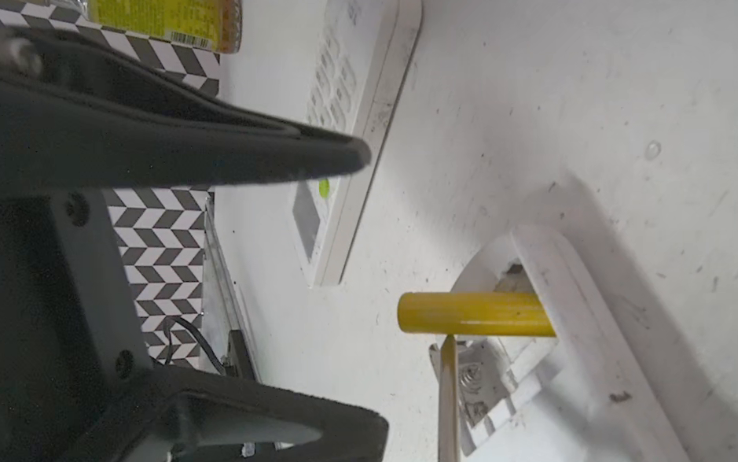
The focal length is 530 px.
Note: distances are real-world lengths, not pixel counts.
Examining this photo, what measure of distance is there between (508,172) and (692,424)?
76 millimetres

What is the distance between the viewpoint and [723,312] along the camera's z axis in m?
0.088

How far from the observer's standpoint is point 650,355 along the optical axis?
0.329ft

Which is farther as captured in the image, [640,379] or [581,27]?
[581,27]

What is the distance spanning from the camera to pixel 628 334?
0.106 meters

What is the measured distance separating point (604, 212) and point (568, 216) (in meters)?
0.011

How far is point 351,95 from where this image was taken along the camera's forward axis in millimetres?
219

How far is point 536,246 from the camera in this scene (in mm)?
121

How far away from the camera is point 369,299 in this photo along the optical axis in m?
0.231

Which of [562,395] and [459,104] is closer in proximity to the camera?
[562,395]

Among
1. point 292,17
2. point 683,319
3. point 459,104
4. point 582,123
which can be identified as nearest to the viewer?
point 683,319

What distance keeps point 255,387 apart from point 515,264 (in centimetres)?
7.3

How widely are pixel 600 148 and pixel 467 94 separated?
6.0 cm

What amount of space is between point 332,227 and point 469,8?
0.364 ft

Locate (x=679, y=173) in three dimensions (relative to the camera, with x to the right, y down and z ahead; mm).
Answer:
(60, -10, 98)

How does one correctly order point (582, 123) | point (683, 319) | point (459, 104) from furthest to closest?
point (459, 104), point (582, 123), point (683, 319)

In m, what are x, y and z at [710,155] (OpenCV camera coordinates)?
(0.062, -0.013, 0.092)

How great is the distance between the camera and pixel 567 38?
12.8 centimetres

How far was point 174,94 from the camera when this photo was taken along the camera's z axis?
0.406 ft

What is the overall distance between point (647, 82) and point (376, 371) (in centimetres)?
15.4

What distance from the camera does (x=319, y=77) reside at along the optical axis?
251 millimetres

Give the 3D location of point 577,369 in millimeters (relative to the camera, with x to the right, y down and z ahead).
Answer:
(44, 27, 104)

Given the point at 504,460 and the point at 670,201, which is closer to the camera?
the point at 670,201
